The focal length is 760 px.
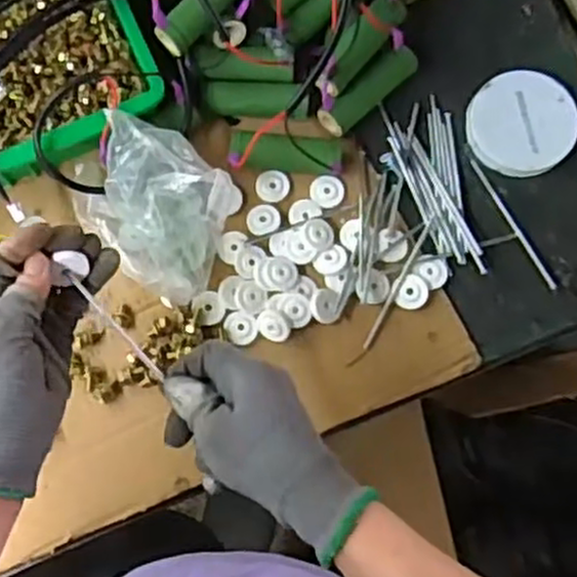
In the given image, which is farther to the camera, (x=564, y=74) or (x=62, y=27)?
(x=564, y=74)

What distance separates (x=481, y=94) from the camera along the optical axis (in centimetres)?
64.7

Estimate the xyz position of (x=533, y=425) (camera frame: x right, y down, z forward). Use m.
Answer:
(0.362, 0.203, 1.209)

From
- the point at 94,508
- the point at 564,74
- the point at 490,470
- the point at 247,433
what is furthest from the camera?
the point at 490,470

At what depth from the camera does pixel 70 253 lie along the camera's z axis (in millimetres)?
438

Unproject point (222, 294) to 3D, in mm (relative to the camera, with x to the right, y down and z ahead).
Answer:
(-54, 4, 604)

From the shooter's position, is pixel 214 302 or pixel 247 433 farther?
pixel 214 302

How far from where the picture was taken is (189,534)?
0.875 m

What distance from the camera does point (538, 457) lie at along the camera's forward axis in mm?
1202

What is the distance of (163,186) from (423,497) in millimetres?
764

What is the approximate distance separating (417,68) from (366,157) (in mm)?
86

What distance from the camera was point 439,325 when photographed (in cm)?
61.7

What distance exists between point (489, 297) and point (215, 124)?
0.871 feet

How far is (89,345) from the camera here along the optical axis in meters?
0.592

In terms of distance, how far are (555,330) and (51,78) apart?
44.7 cm

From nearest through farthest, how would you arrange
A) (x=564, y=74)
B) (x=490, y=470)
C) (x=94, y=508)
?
(x=94, y=508)
(x=564, y=74)
(x=490, y=470)

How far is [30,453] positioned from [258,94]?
349 millimetres

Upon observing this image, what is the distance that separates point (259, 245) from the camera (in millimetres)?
614

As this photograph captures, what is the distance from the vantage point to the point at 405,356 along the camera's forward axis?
61.8cm

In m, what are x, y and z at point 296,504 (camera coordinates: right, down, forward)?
(0.002, 0.113, 0.411)

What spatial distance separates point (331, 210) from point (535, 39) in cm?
23.4

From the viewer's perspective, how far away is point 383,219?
2.045 feet
